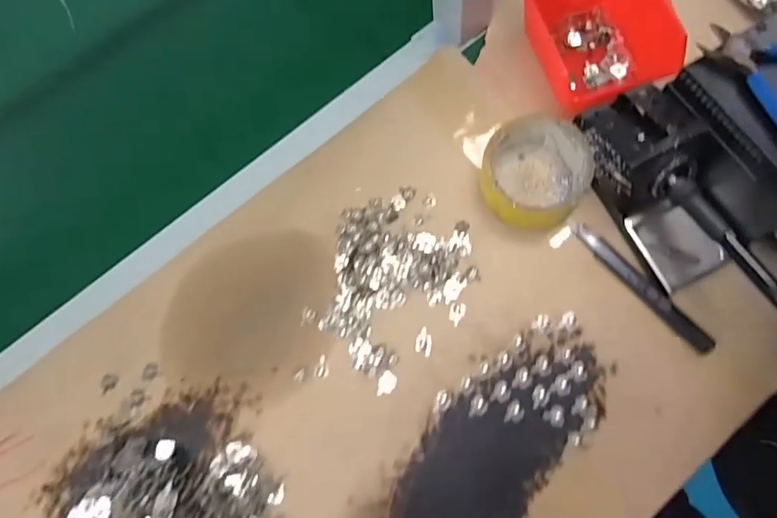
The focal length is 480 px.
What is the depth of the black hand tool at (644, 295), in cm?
39.5
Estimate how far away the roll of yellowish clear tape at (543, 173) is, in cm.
40.3
